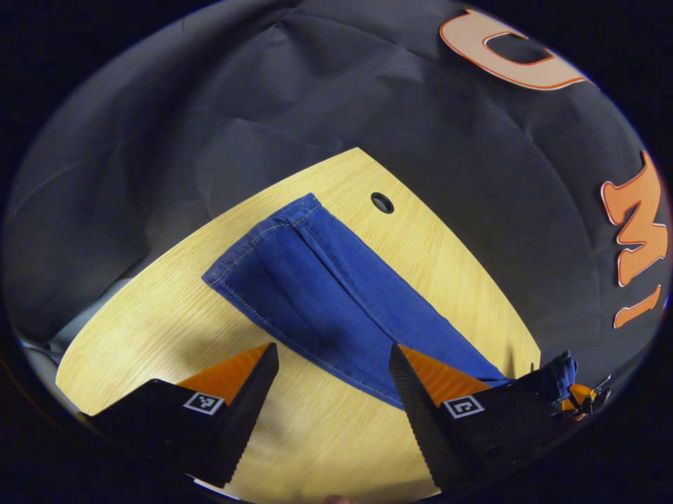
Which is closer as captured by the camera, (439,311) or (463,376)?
(463,376)

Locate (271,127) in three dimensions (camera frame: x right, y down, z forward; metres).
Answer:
(-0.172, -0.377, 0.494)

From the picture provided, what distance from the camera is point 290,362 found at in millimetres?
214

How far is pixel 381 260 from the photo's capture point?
358 mm

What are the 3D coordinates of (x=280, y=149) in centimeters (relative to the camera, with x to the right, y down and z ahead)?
(-15.6, -32.4, 54.8)

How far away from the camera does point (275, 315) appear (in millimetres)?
233

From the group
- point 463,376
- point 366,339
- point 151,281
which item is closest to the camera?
point 463,376

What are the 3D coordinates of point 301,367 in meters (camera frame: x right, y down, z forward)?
(-0.039, 0.145, 0.217)

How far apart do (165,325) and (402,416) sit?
33.0 cm

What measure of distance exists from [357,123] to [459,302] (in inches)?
20.95

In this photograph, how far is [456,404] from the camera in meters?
0.06

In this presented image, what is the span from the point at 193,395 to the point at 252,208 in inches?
10.65

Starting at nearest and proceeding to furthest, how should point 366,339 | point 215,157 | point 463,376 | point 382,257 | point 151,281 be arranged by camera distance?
point 463,376 → point 151,281 → point 366,339 → point 382,257 → point 215,157

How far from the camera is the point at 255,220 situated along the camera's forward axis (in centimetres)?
28.1

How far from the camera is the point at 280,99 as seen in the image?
0.43m

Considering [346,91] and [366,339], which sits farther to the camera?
[346,91]

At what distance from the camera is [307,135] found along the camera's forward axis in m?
0.52

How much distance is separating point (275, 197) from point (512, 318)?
0.79 m

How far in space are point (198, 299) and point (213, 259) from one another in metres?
0.06

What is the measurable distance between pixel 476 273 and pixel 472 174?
0.994 ft

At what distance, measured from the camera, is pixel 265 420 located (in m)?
0.16

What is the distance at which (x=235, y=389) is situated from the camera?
8.1 centimetres

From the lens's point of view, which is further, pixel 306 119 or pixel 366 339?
pixel 306 119
